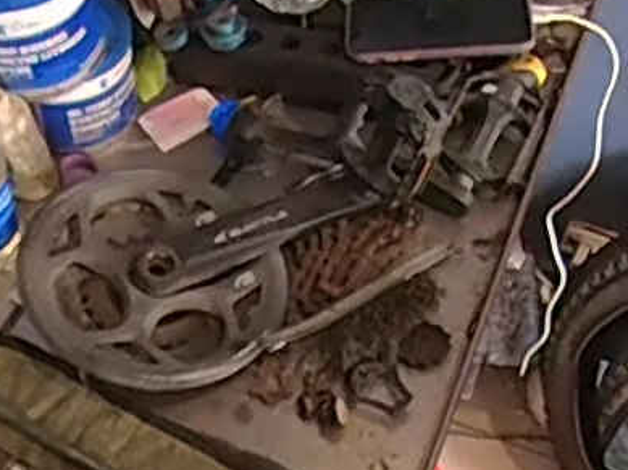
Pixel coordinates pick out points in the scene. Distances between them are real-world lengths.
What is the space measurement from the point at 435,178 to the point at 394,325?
137 millimetres

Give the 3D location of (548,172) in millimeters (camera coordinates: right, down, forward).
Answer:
(295, -79, 1202)

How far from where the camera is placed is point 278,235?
705 mm

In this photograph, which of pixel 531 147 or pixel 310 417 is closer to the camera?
pixel 310 417

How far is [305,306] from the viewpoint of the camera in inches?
26.99

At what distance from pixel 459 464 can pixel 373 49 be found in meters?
0.94

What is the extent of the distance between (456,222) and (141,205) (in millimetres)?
239

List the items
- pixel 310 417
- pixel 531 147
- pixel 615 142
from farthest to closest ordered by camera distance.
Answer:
pixel 615 142, pixel 531 147, pixel 310 417

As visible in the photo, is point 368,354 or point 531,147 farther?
point 531,147

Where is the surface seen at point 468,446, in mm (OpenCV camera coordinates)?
(248, 337, 1546)

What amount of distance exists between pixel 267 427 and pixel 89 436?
112 mm

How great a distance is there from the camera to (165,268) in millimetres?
678

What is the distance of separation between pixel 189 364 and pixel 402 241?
0.19 m

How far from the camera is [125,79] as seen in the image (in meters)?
0.78

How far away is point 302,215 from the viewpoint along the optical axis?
0.71 m

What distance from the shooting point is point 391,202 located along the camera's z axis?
2.381 ft

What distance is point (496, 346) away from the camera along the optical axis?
135.8 centimetres

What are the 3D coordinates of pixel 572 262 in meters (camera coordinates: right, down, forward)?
(0.383, 0.041, 1.419)

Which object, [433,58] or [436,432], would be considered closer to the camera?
[436,432]

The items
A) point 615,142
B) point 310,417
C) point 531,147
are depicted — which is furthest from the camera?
point 615,142

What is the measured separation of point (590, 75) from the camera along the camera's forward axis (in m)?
1.07

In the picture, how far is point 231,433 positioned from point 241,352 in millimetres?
52

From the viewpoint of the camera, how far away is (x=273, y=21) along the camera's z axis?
0.82 meters
